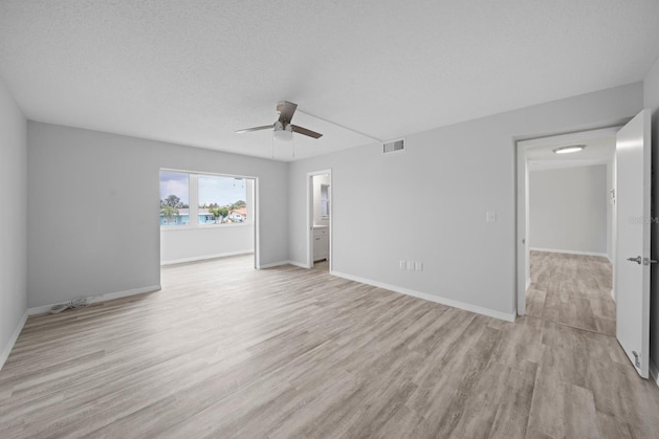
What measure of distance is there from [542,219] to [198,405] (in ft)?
31.3

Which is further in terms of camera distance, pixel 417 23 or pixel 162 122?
pixel 162 122

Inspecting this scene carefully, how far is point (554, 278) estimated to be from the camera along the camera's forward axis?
189 inches

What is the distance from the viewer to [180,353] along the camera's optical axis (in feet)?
7.91

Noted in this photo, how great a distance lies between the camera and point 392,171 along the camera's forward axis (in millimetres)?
4264

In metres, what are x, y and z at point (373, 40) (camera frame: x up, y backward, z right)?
(1.27, -1.80, 0.31)

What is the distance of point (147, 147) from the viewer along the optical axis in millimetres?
4269

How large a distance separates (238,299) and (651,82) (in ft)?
16.7

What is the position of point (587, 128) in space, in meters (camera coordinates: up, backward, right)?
(0.99, -2.74, 2.81)

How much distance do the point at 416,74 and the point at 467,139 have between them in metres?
1.58

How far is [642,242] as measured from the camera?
6.52 feet

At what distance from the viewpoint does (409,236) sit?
4061mm

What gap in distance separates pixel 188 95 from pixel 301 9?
1.74m

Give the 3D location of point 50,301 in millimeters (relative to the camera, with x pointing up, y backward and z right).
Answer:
(-1115, -3482, -3802)

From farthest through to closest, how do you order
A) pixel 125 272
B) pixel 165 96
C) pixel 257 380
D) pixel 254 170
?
1. pixel 254 170
2. pixel 125 272
3. pixel 165 96
4. pixel 257 380

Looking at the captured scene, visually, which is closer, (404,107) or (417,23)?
(417,23)

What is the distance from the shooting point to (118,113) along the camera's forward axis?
3.14m

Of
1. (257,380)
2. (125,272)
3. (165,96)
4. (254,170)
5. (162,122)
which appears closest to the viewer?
(257,380)

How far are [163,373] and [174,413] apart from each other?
55cm

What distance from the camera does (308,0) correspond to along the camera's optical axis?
1455 mm

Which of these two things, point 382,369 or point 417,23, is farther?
point 382,369

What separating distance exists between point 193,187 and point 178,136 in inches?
130

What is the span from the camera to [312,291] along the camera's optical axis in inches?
165
